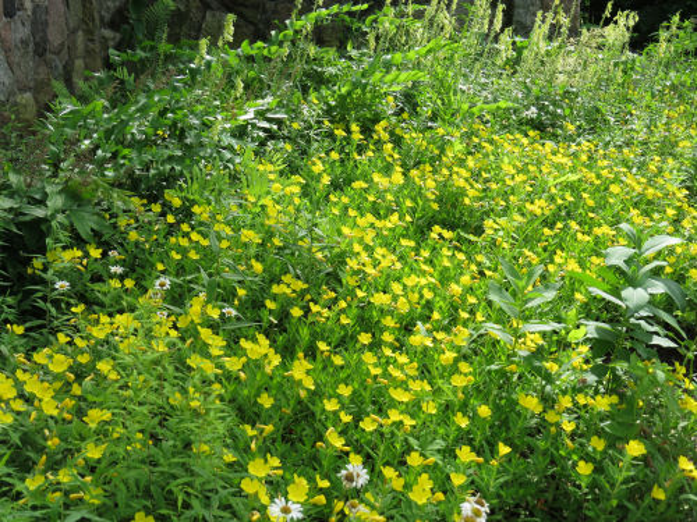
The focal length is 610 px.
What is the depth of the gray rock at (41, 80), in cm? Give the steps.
Edges: (42, 57), (42, 108)
True span ≈ 31.3 cm
Apparent span = 108 − 57 = 51 px
Distance = focal length × true span / apparent span = 610 × 31.3 / 51 = 374.4 cm
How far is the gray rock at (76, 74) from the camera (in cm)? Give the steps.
Edges: (79, 58), (74, 90)
True span ≈ 21.9 cm
Apparent span = √((79 − 74)² + (90 − 58)²) = 32 px
Distance = focal length × true span / apparent span = 610 × 21.9 / 32 = 417.5 cm
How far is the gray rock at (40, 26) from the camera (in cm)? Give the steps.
Edges: (38, 2), (40, 57)
True span ≈ 33.4 cm
Apparent span = √((40 − 38)² + (57 − 2)²) = 55 px
Distance = focal length × true span / apparent span = 610 × 33.4 / 55 = 370.4 cm
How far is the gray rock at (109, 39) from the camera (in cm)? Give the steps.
Edges: (109, 29), (110, 48)
True span ≈ 14.9 cm
Apparent span = √((110 − 109)² + (48 − 29)²) = 19 px
Distance = focal length × true span / apparent span = 610 × 14.9 / 19 = 478.4 cm
